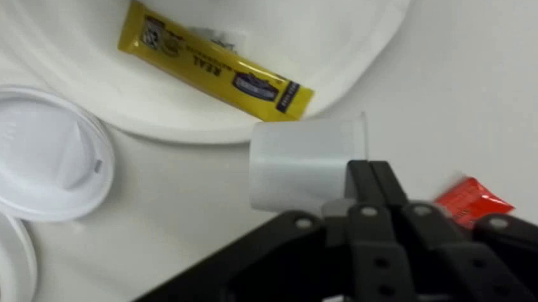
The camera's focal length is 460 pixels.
Operator: I need the 3D location of the yellow packet in the camera's coordinate frame (x right, y down, z forward). What is it in cm?
Robot: (-3.6, -4.1, 25.3)
Operator: Taking the camera as the origin, where is the white lid? Express it as x, y, z in cm along x right, y down, z forward.
Robot: (-15.4, 0.9, 28.3)
